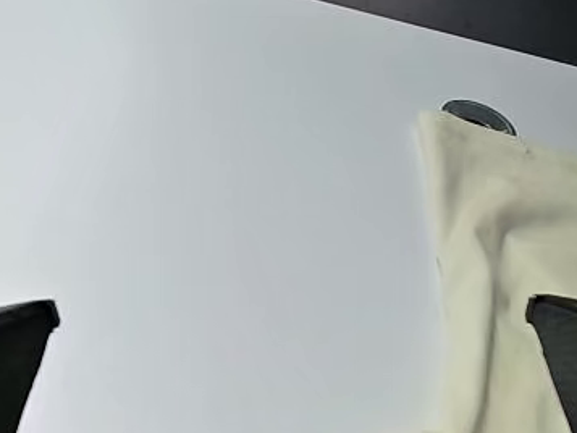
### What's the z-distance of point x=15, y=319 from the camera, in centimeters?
8.7 cm

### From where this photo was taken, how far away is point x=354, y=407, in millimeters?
196 mm

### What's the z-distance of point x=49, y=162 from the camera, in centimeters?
28.1 cm

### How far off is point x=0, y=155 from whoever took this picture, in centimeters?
27.8 cm

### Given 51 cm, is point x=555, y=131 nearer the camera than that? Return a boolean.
True

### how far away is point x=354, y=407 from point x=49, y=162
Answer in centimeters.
20.6 cm

